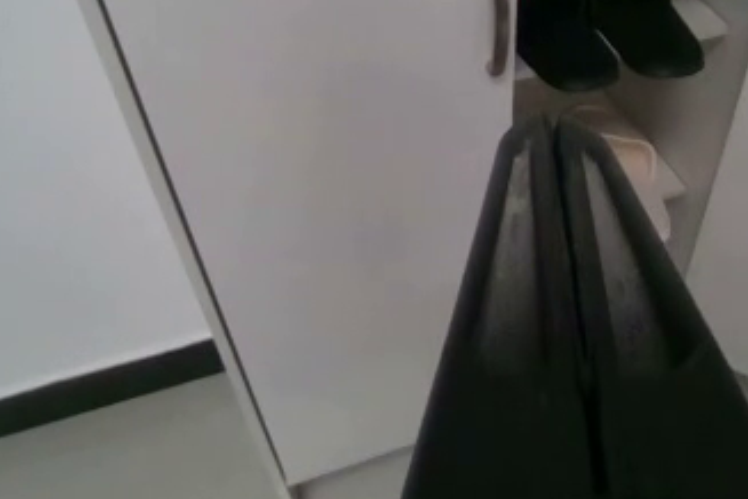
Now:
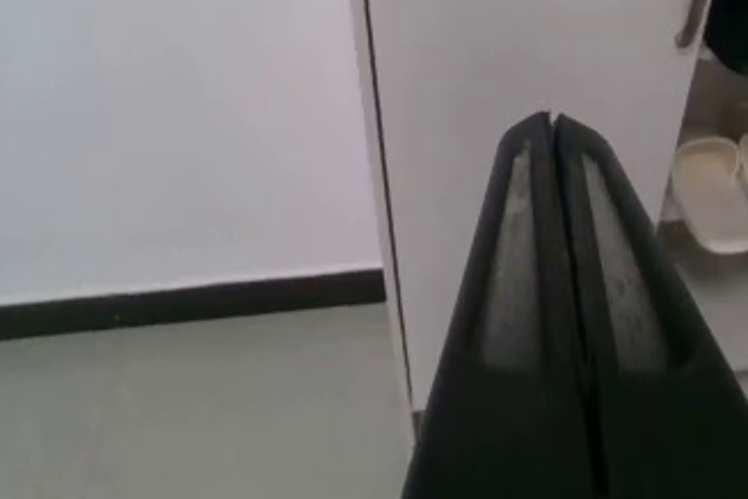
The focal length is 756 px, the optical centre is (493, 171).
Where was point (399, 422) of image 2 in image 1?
[273, 495]
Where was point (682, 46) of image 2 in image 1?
[495, 75]
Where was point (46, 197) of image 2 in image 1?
out of view
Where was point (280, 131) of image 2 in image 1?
[92, 207]
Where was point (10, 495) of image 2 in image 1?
out of view
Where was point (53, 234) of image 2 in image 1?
out of view
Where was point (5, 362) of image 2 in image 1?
out of view
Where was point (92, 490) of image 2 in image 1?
out of view
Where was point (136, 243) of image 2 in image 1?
out of view
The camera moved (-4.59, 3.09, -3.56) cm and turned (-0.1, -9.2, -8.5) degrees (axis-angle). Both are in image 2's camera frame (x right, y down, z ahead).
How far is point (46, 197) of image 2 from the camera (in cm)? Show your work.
Same point in image 1: out of view, so can't triangulate
Depth by eye ≈ 94.6 cm
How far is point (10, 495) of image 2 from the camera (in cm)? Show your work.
Same point in image 1: out of view, so can't triangulate
Depth by eye ≈ 95.3 cm
